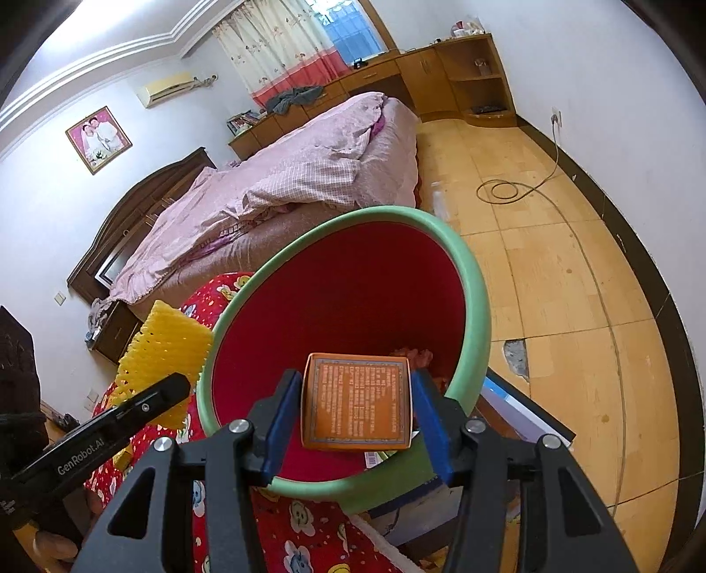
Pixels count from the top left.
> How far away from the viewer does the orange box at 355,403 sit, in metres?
0.109 metres.
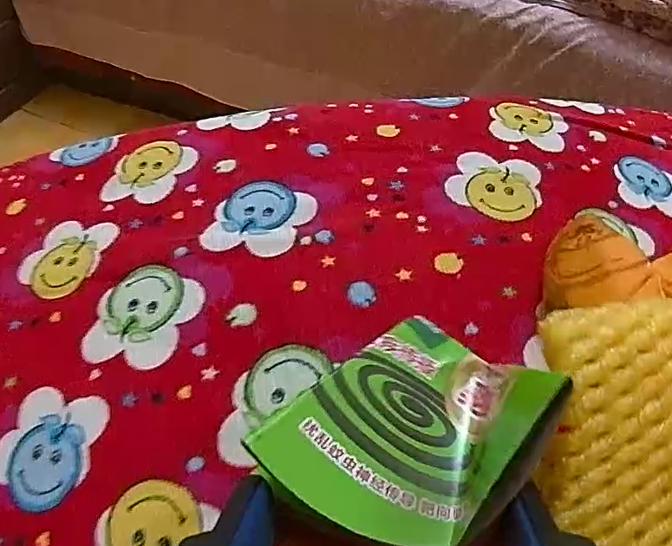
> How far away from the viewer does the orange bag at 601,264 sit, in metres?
0.136 metres.
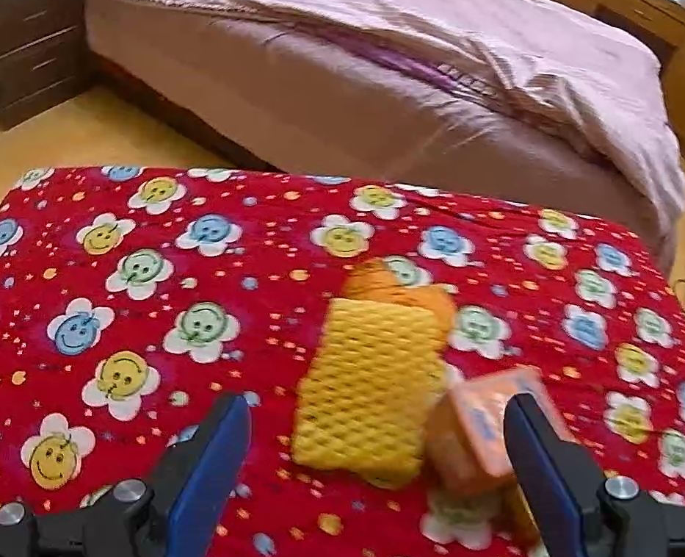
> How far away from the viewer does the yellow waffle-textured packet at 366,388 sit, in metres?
0.199 metres.
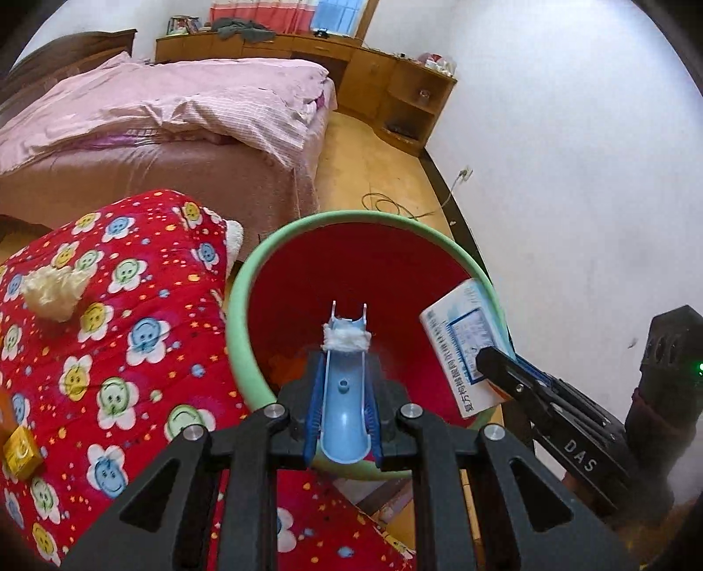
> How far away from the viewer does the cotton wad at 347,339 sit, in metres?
0.119 metres.
